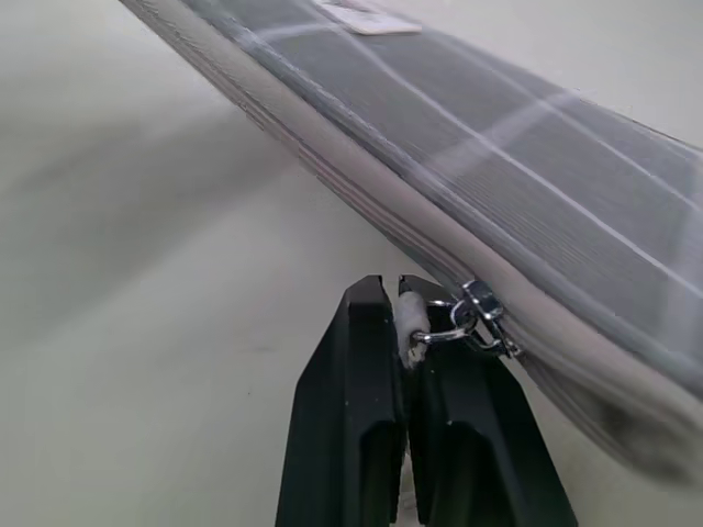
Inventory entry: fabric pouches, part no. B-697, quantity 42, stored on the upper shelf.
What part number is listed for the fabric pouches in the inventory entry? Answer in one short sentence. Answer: The part number listed is B-697.
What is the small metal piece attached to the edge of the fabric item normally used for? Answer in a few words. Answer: Opening and closing a zip
depth check: the spot at pixel (514, 401) beyond the spot at pixel (270, 118)? Answer: no
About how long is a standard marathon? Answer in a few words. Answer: About 42 kilometres
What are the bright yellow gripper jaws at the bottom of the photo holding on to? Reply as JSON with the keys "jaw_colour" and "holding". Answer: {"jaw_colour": "black", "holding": "a pale pull tab"}
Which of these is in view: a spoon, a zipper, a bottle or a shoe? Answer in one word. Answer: Zipper
